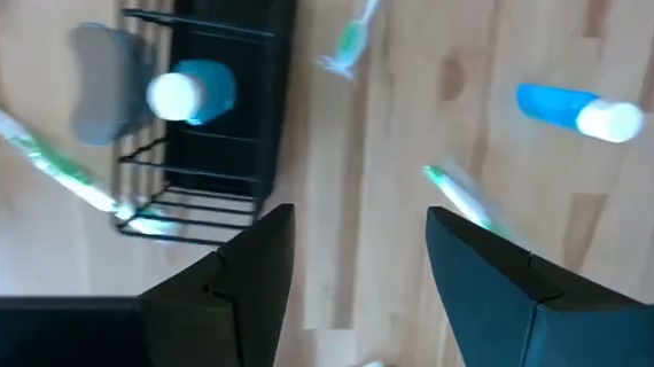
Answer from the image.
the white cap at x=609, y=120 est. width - 2 cm.
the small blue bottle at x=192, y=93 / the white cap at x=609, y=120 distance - 22 cm.
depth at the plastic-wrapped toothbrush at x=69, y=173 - 28 cm.
